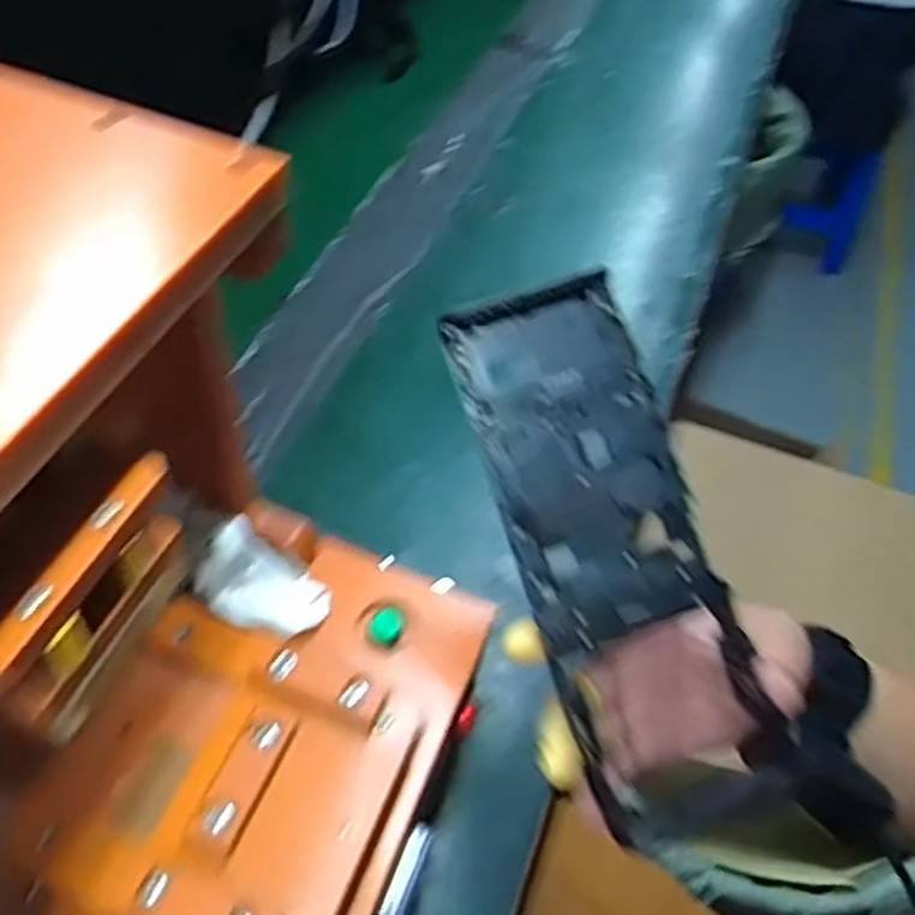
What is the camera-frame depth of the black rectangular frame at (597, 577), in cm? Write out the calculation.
Edges: (527, 293), (713, 825)
Actual size across the view ≈ 23.4 cm
Size in pixels = √((713 − 527)² + (825 − 293)²) = 564 px
Focal length ≈ 830 px
Depth = focal length × actual size ÷ size in pixels = 830 × 23.4 ÷ 564 = 34.4 cm
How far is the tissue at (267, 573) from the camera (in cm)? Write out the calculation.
Edges: (211, 528), (320, 624)
Actual size across the view ≈ 7.2 cm
Size in pixels = √((320 − 211)² + (624 − 528)²) = 145 px
Depth = focal length × actual size ÷ size in pixels = 830 × 7.2 ÷ 145 = 41.2 cm
